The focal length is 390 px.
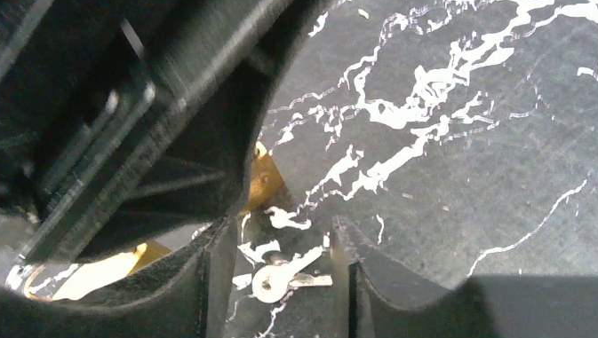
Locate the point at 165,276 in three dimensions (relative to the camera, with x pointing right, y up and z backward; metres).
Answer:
(-0.030, -0.024, -0.085)

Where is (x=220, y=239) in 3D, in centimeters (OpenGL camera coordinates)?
(-2.3, -2.1, -11.5)

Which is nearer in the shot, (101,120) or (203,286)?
(101,120)

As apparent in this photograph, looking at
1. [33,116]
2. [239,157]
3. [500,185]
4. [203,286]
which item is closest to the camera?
[33,116]

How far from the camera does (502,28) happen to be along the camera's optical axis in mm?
214

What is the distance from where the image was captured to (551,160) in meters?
0.17

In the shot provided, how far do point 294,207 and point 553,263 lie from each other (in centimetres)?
11.2

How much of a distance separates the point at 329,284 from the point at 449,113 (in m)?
0.10

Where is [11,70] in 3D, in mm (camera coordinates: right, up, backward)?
(-42, 14, -56)

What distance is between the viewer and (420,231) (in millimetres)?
170

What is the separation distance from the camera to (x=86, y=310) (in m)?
0.04

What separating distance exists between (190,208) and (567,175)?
16.0 cm

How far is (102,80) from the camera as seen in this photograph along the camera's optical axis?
0.242 feet

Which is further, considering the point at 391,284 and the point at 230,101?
the point at 230,101

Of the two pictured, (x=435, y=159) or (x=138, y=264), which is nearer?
(x=138, y=264)

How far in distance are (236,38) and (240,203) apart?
0.08m

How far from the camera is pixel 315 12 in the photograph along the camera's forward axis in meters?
0.08

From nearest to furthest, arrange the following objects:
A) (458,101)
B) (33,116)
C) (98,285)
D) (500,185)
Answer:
(33,116), (98,285), (500,185), (458,101)

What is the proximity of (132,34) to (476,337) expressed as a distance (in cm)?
7.3

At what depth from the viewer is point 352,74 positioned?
221 millimetres

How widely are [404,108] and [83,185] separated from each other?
165 mm

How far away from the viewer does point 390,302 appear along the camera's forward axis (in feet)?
0.20

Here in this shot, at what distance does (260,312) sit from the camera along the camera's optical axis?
0.17 meters
